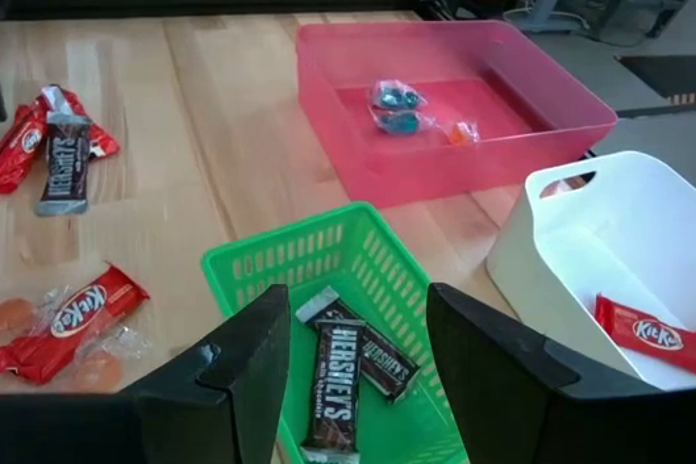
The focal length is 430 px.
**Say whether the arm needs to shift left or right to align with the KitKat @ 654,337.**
Right

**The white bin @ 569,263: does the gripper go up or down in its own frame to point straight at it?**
Down

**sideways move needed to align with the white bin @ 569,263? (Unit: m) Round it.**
Right 0.18 m

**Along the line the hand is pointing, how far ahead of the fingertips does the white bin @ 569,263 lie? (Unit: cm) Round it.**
22 cm

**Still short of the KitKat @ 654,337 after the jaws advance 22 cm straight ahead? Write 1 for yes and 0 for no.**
0

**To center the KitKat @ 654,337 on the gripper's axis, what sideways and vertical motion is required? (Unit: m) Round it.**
Right 0.22 m, then down 0.11 m

